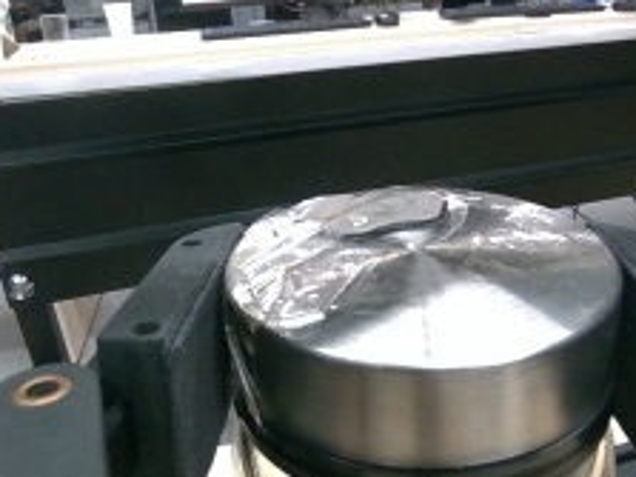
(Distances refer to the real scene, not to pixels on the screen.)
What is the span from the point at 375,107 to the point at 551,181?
0.266 feet

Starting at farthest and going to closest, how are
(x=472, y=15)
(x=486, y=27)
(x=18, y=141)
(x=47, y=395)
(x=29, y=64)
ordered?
(x=472, y=15) > (x=486, y=27) > (x=29, y=64) > (x=18, y=141) > (x=47, y=395)

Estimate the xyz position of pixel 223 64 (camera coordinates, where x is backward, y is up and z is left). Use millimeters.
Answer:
(-1383, 387, 206)

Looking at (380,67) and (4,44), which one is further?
(4,44)

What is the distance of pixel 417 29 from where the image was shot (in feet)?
4.96

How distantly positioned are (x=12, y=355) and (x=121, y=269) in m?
1.71

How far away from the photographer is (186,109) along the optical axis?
0.20 meters

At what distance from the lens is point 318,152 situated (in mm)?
211

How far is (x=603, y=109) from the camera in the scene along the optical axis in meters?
0.23

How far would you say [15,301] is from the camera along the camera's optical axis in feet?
0.69

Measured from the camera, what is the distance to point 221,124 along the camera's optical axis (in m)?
0.20

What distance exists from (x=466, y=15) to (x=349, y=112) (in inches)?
60.81

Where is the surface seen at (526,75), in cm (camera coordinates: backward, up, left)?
(-21.7, 5.9, -7.6)

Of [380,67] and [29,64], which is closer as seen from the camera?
[380,67]

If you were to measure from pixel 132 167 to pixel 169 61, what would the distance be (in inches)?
50.65

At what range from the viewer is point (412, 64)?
20.6cm

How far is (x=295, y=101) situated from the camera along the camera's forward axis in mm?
203
